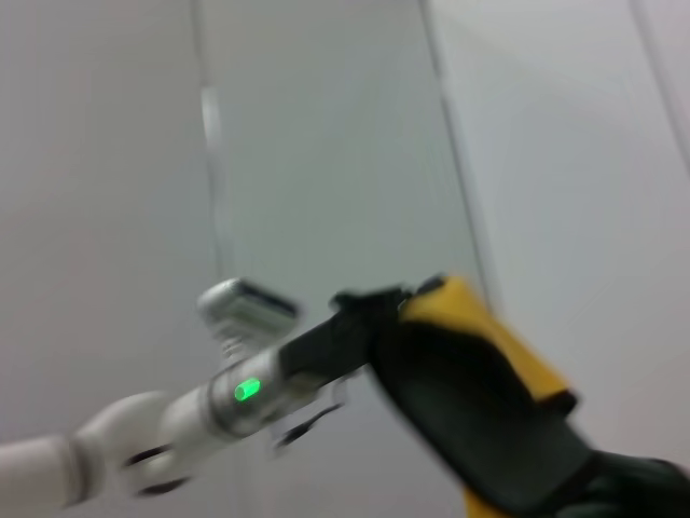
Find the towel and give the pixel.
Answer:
(474, 416)

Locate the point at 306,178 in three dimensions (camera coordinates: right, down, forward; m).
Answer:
(-0.066, -0.120, 0.948)

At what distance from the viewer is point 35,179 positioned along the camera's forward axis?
0.840 metres

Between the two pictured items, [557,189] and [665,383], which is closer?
[665,383]

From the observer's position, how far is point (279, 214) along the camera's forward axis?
920mm

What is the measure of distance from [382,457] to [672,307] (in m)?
0.393

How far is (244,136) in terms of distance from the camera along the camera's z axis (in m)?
0.946

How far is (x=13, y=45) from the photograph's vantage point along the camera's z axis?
0.894 metres

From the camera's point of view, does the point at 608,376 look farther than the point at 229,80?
No

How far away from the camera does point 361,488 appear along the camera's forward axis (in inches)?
32.55

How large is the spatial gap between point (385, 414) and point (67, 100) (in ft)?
1.971

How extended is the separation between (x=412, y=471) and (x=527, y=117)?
1.727 feet

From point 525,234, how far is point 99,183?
0.597 m

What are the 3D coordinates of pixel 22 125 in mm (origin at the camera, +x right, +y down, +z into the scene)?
(-430, -176, 859)

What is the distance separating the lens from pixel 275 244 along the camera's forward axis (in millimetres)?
904

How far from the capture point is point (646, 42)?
0.811 metres

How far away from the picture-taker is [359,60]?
3.405 ft
